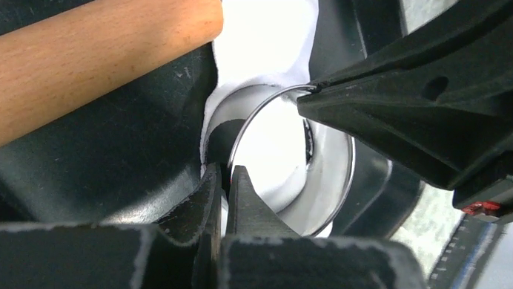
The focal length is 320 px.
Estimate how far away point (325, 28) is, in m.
0.20
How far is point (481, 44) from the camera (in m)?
0.09
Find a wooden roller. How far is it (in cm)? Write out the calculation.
Position in the image: (17, 80)
Endpoints: (52, 17), (85, 103)
Span in pixels = √((85 − 52)² + (103 − 17)²) = 92 px
Real span ≈ 2.9 cm
Depth = focal length × real span / span in pixels = 320 × 2.9 / 92 = 10.1 cm
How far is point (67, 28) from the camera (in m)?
0.10
